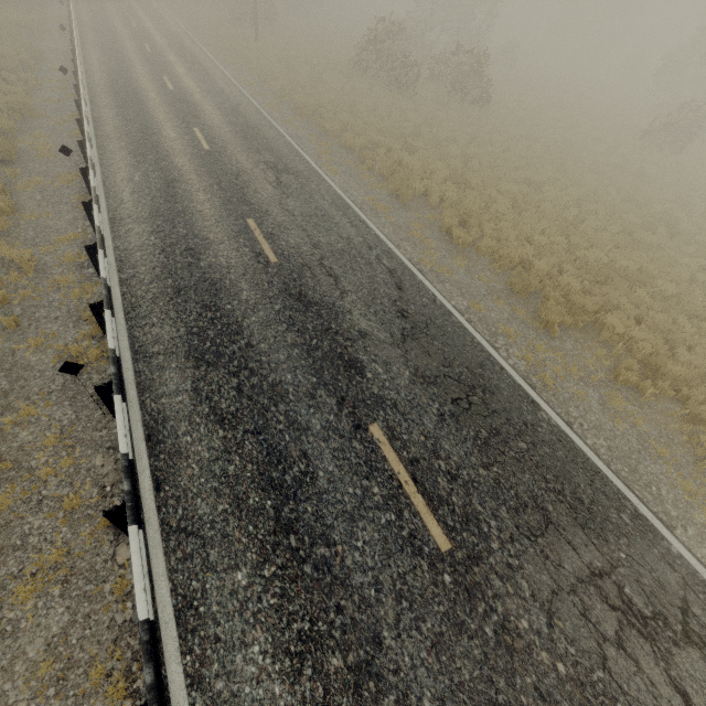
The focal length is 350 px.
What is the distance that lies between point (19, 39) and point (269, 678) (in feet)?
107

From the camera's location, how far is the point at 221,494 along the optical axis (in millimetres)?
5285

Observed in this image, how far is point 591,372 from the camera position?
843 cm

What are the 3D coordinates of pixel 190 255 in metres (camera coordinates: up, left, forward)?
(2.46, 4.11, 8.91)

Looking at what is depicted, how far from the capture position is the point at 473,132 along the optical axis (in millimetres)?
20141

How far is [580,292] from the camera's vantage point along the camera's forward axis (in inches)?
420

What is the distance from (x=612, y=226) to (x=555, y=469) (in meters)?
11.9

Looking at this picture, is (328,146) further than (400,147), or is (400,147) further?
(400,147)

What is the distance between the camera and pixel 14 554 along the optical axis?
466 centimetres

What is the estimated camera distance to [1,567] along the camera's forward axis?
14.9 feet

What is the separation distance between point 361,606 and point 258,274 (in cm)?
711

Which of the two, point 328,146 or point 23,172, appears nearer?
point 23,172

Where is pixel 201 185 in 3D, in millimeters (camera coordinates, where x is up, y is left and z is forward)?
(5337, 4844, 11273)

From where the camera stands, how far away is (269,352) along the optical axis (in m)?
7.14

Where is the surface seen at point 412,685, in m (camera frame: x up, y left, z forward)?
(-3.89, -0.69, 4.12)

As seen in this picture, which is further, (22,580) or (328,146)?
(328,146)

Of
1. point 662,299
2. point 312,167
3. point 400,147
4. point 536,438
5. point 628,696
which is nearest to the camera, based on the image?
point 628,696

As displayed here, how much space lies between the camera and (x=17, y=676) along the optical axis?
394 centimetres

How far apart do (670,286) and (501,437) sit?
8792 millimetres

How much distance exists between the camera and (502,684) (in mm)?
4230

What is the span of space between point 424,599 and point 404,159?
1569 centimetres

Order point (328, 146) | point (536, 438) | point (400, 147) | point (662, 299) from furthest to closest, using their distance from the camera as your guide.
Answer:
point (400, 147) > point (328, 146) > point (662, 299) > point (536, 438)
